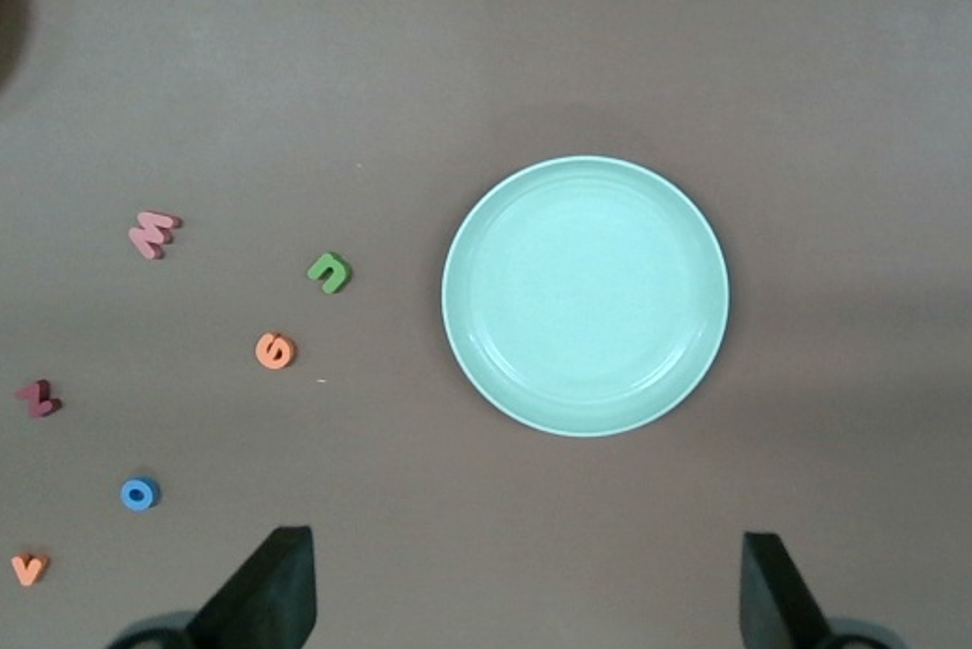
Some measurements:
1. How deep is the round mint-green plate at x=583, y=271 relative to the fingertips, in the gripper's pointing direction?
36 centimetres.
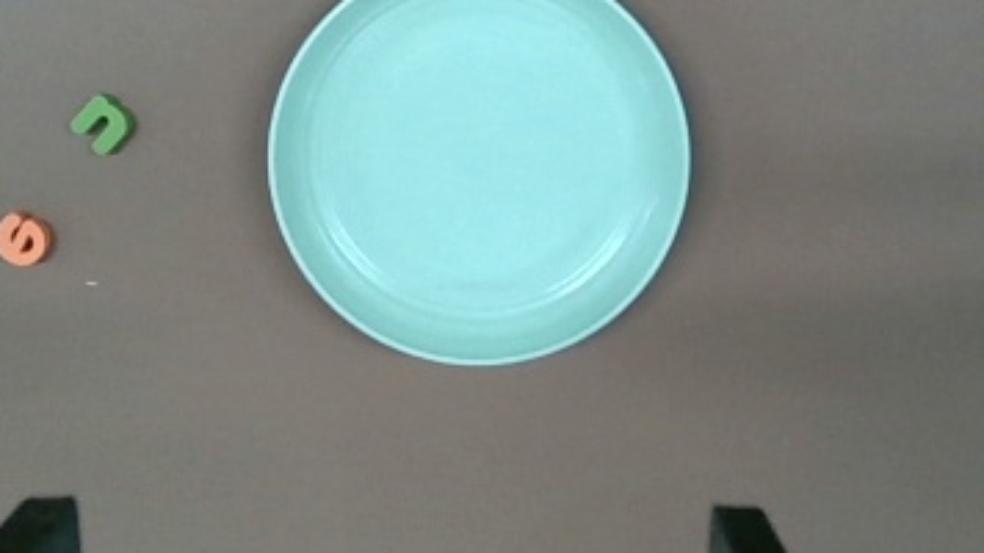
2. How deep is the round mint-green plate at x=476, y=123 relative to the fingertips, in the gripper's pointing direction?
36 centimetres.
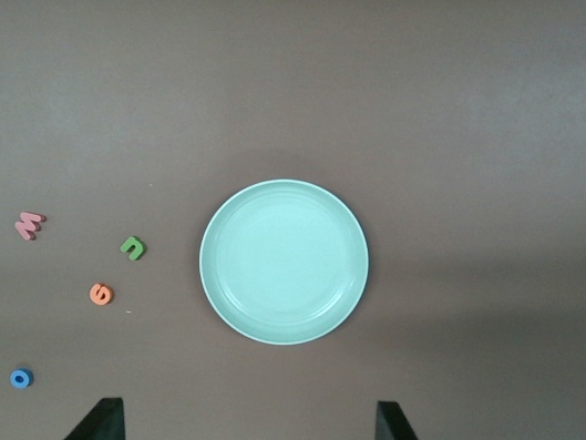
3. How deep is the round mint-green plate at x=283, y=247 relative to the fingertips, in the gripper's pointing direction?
36 centimetres.
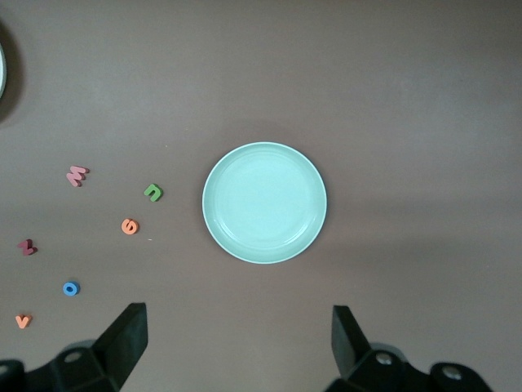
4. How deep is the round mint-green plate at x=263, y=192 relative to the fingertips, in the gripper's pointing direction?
36 centimetres.
